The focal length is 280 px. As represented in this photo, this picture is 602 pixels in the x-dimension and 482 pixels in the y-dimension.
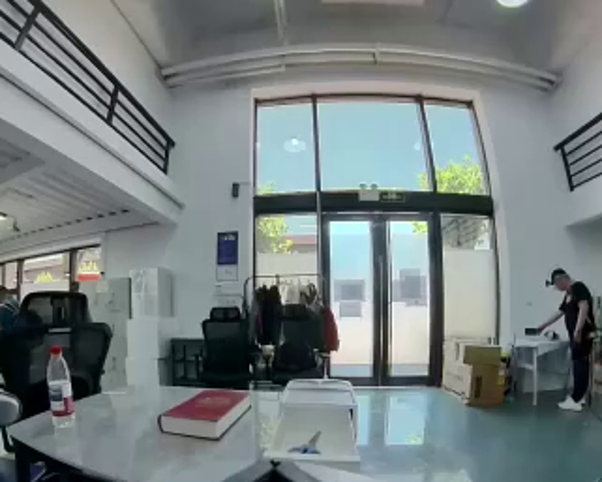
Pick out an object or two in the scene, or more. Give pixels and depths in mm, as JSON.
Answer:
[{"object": "scissors", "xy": [310, 441], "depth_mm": 514}]

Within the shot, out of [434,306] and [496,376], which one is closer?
[496,376]

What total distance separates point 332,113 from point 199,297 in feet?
11.10

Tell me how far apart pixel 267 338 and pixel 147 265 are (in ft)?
6.77

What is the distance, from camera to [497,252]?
12.272 ft

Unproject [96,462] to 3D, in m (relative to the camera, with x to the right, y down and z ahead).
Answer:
(-0.417, 0.417, 0.368)

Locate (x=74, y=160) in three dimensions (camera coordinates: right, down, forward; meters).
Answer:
(-1.849, -0.789, 2.039)

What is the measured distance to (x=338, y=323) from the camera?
3678mm

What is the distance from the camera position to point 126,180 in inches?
108.50

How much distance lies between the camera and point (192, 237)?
12.315 ft

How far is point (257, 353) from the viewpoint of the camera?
302.9cm

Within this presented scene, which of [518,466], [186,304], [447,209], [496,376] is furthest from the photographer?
[447,209]

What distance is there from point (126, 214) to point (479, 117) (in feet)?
18.24

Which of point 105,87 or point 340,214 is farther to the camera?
point 340,214

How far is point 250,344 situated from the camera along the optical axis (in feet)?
9.46

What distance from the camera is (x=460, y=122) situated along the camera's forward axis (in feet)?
14.37

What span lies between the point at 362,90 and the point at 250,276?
337.9cm

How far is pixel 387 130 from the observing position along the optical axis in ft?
14.29
